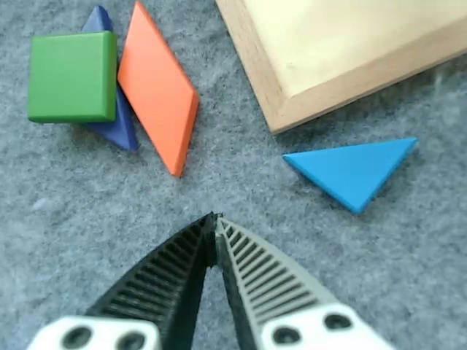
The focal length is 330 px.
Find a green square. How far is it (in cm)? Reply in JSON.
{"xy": [72, 76], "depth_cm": 12.7}
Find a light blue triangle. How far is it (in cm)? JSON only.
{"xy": [354, 170], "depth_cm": 11.2}
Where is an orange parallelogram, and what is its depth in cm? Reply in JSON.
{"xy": [157, 87], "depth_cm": 12.9}
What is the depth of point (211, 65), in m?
0.13
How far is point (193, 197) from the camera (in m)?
0.13
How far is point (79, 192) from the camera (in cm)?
14.2
